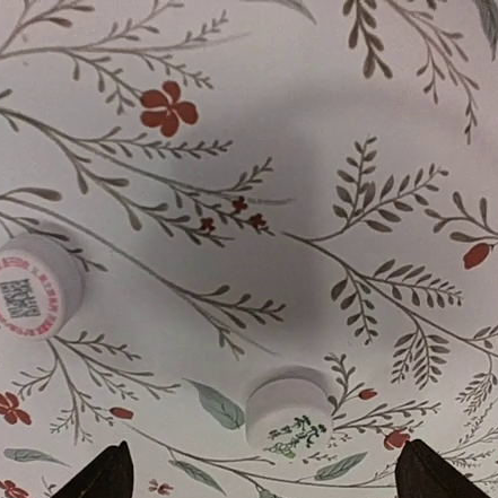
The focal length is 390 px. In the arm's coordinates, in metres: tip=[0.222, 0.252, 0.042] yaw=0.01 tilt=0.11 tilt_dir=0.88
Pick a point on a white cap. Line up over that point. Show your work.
White cap: at (33, 277)
Where the gripper would land: (258, 413)
Offset right in the picture ~ -0.059 m
Offset up in the picture ~ 0.050 m
Picture right, in the arm's axes = (cos(yaw), sin(yaw)) = (cos(0.01), sin(0.01)) = (1.000, 0.010)
Picture up, in the arm's axes = (-sin(yaw), cos(yaw)) = (-0.010, 1.000)
Move = offset right * picture right + offset up * picture up = -0.059 * (1.000, 0.010) + 0.050 * (-0.010, 1.000) = (-0.059, 0.049) m
Goal = tip + move = (0.222, 0.252) + (-0.059, 0.049) = (0.163, 0.301) m
Length of the move = sqrt((-0.059)**2 + 0.049**2) = 0.077 m
Lined up before the move (within 0.02 m)? 0.077 >= 0.02, so no
